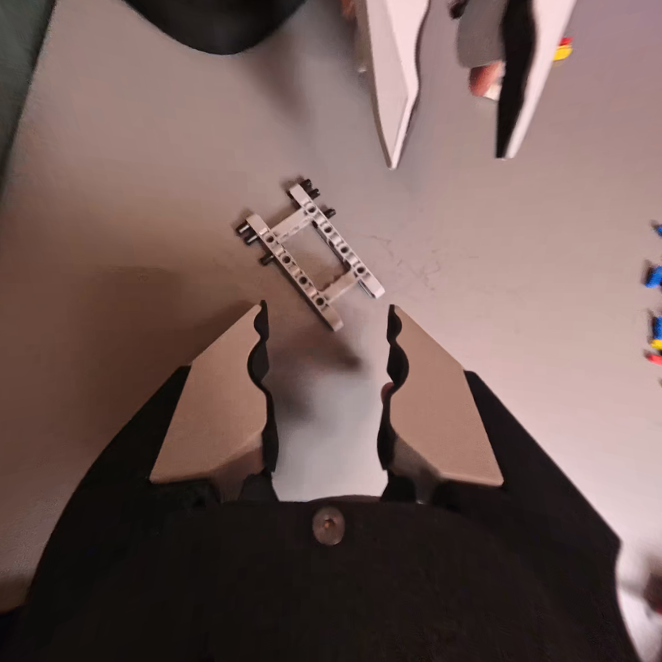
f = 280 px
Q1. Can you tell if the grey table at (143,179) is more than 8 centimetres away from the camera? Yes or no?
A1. Yes

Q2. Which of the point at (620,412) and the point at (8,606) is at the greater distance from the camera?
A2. The point at (620,412)

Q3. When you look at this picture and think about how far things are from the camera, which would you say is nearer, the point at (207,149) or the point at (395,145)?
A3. The point at (395,145)

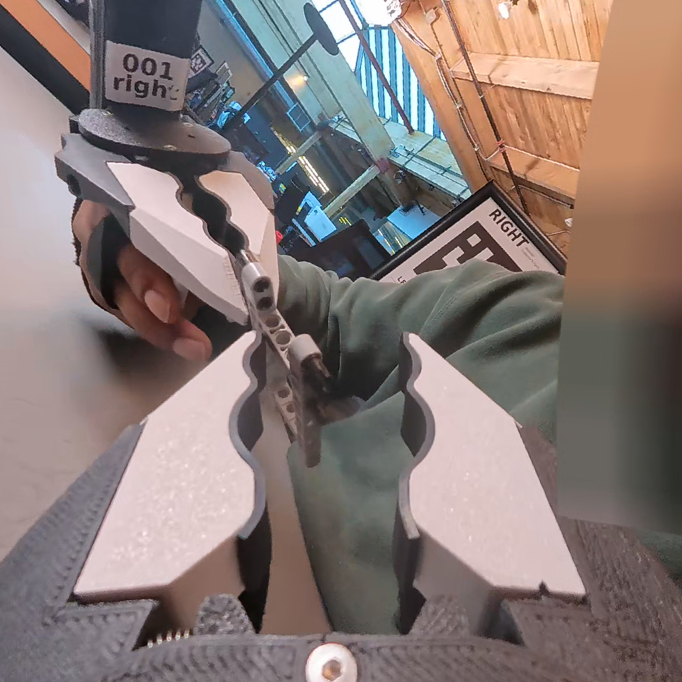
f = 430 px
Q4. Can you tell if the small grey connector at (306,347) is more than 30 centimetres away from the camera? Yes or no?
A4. No

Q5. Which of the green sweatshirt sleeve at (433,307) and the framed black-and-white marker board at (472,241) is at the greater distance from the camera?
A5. The framed black-and-white marker board

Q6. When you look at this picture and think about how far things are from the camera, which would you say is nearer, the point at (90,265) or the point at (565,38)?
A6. The point at (90,265)

